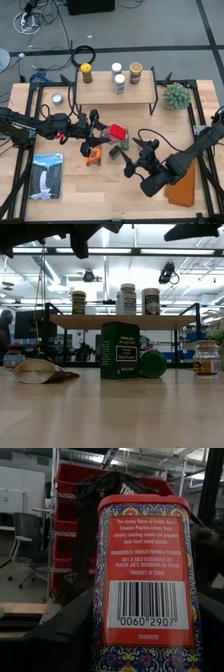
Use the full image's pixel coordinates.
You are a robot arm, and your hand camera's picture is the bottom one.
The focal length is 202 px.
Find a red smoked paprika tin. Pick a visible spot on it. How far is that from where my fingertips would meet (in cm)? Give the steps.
Where the fingertips would meet: at (142, 597), depth ≈ 11.0 cm
Red smoked paprika tin: at (145, 578), depth ≈ 8.2 cm
Forward = object depth - fingertip depth = 8.2 - 11.0 = -2.8 cm
Right of the fingertips ≈ -0.1 cm
Down from the fingertips ≈ -1.2 cm
Straight-line distance = sqrt(forward^2 + right^2 + down^2) = sqrt((-2.8)^2 + (-0.1)^2 + (-1.2)^2) = 3.0 cm
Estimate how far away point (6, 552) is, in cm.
422.0
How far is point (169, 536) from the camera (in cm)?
9.0
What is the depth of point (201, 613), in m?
0.081
